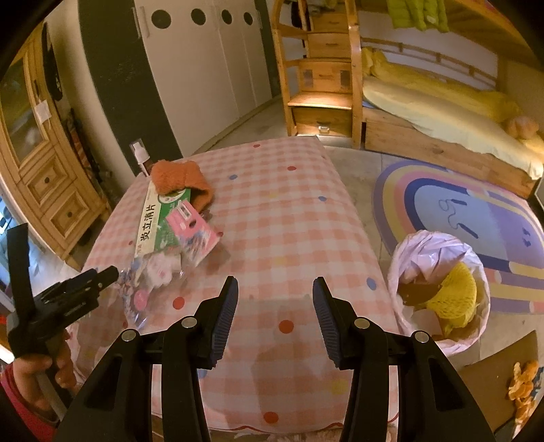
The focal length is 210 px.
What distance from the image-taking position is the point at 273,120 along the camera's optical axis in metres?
1.713

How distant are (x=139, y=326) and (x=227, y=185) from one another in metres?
0.243

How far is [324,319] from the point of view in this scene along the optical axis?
9.3 centimetres

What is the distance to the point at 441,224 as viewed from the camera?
70.1 centimetres

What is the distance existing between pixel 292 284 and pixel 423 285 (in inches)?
17.12

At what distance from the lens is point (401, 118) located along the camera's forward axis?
893 mm

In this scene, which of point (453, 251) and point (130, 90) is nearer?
point (453, 251)

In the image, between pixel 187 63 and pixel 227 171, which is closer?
pixel 227 171

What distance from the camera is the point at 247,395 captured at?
0.129m

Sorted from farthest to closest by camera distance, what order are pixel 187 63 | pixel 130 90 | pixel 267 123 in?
pixel 267 123
pixel 187 63
pixel 130 90

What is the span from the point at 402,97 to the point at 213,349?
4.501ft

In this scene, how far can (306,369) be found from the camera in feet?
0.459

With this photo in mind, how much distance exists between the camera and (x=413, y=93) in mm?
998

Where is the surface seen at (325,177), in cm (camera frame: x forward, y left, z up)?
(31.7, -8.0, 8.4)

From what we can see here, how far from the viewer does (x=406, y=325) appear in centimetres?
27.2

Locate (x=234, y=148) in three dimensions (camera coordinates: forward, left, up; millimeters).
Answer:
(426, 87, 180)

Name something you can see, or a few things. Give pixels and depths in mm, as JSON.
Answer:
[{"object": "lined bin", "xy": [439, 289], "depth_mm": 370}, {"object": "pink packet", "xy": [197, 235], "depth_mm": 201}, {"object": "checked tablecloth", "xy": [289, 218], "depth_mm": 256}, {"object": "orange knit cloth", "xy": [182, 182], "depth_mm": 276}]

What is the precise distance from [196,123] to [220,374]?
1.538 m
